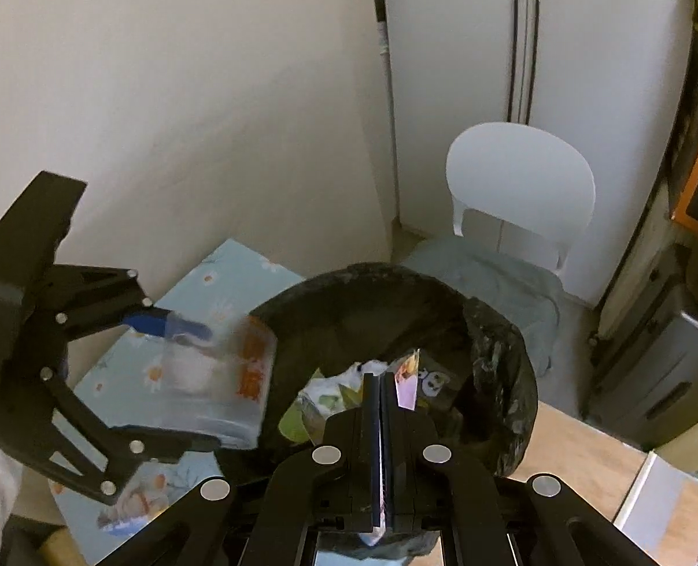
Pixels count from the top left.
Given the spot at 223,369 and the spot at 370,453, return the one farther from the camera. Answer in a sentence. It would be the spot at 223,369.
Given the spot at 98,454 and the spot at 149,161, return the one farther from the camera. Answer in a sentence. It would be the spot at 149,161.
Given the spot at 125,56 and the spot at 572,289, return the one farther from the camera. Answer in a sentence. It would be the spot at 572,289.
